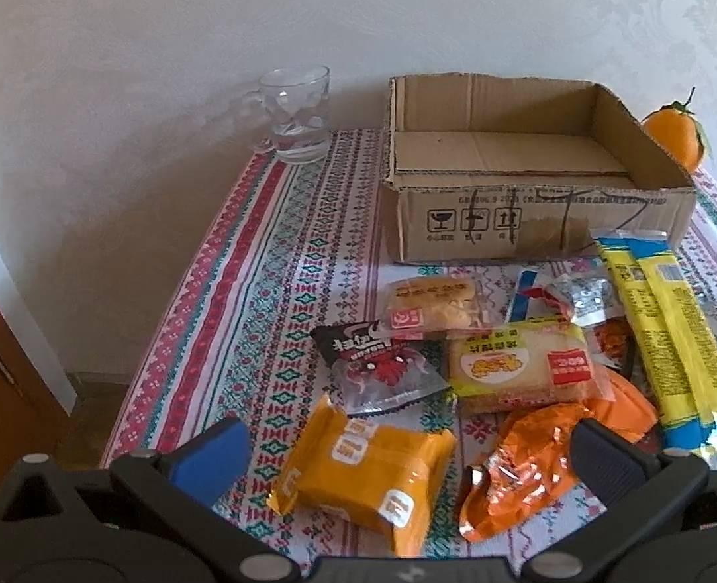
Measured from the camera, the closer of the orange-wrapped cake near (367, 474) and the black packet near (381, 371) is the orange-wrapped cake.
Measured from the camera, the closer of the crumpled orange wrapper near (523, 470) and the desk near (258, 271) is the crumpled orange wrapper.
Measured from the camera, the closer of the open cardboard box near (533, 172) and the long yellow packet near (675, 338) is the long yellow packet.
Measured from the camera, the closer of the surface at (654, 35) and the surface at (635, 215) is the surface at (635, 215).
Measured from the camera, the closer of the surface at (660, 297) and the surface at (541, 175) is the surface at (660, 297).
Measured from the camera, the closer of the surface at (555, 85) and the surface at (236, 365) is the surface at (236, 365).
The distance from the camera to the surface at (408, 348) is 29.5 centimeters.
